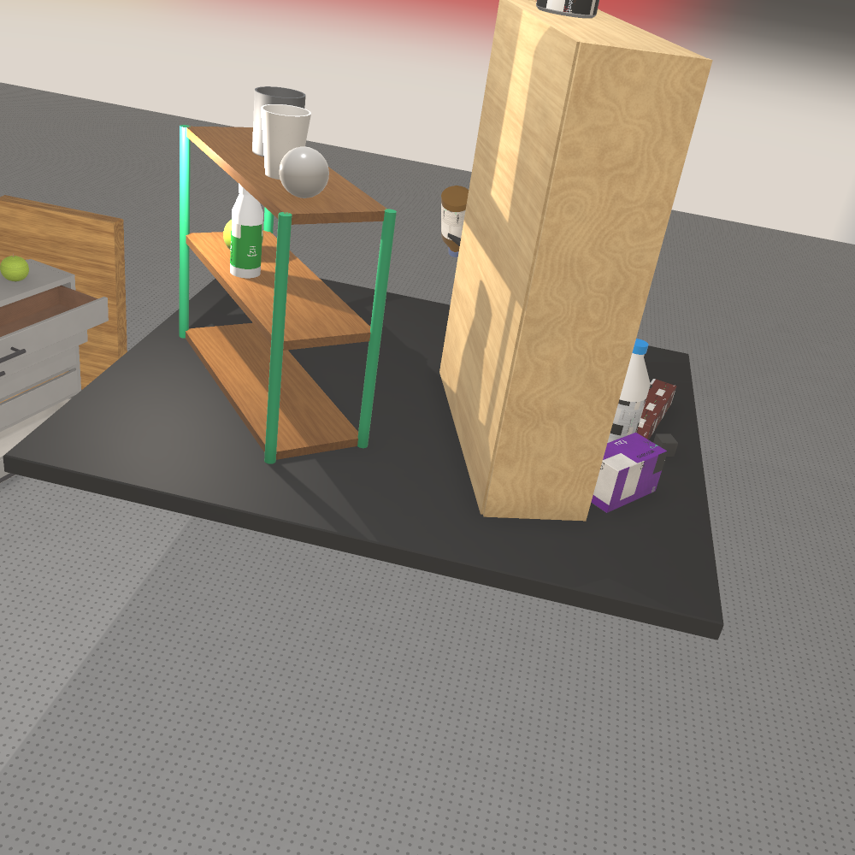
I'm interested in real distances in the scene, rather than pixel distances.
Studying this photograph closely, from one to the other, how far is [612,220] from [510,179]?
0.20 m

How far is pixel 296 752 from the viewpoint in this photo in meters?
1.82

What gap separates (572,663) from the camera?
2.14 meters

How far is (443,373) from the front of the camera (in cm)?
166.4

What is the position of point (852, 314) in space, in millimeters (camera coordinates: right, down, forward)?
(2098, -560, 4542)

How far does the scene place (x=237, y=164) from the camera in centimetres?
134.6

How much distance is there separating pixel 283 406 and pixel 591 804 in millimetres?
1006

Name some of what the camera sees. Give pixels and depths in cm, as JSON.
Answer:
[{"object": "box", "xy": [627, 471], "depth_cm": 135.1}, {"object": "bottle", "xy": [453, 215], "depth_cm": 182.1}]

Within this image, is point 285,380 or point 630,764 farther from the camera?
point 630,764

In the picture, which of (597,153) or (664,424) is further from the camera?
(664,424)

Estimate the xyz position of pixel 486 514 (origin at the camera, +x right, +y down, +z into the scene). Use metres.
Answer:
(0.085, 0.124, 1.316)

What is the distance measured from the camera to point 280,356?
4.186 ft

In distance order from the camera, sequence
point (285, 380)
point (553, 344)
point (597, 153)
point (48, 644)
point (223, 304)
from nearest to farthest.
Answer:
1. point (597, 153)
2. point (553, 344)
3. point (285, 380)
4. point (223, 304)
5. point (48, 644)

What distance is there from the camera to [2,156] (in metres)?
4.85

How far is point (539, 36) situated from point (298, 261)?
1.869 ft

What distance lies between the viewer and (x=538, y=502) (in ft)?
4.32

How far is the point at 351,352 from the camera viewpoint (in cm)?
172.1

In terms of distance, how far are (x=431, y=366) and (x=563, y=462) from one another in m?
0.50
